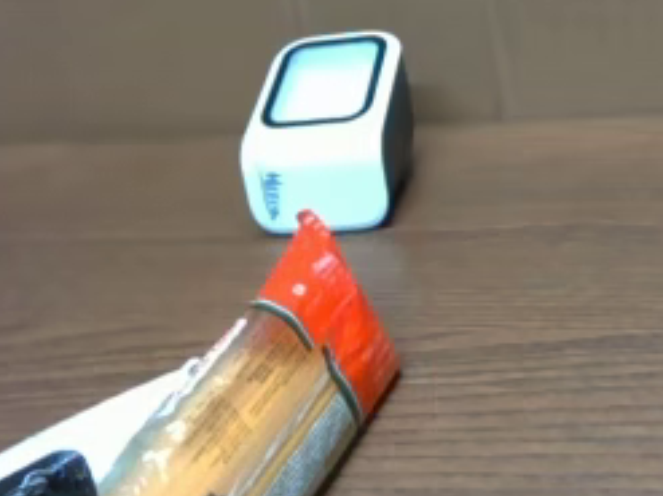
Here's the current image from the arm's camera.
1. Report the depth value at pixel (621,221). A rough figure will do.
About 48 centimetres.
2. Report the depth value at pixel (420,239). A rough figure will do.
About 52 centimetres.
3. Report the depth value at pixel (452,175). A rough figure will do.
About 58 centimetres.
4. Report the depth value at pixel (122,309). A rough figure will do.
About 53 centimetres.
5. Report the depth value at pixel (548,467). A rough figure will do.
About 34 centimetres.
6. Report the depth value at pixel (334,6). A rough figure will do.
About 66 centimetres.
